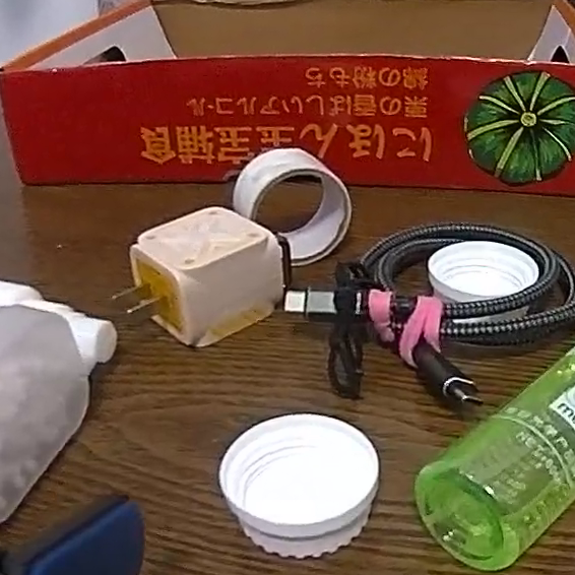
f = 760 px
1. Should a gripper that must stay clear of the green spray bottle at (552, 422) avoid moving left from the cream charger plug, as seen by the camera?
no
2. Suppose the green spray bottle at (552, 422) is to be moved into the cream charger plug's column of the photo. Is the needed shift toward the left?
yes
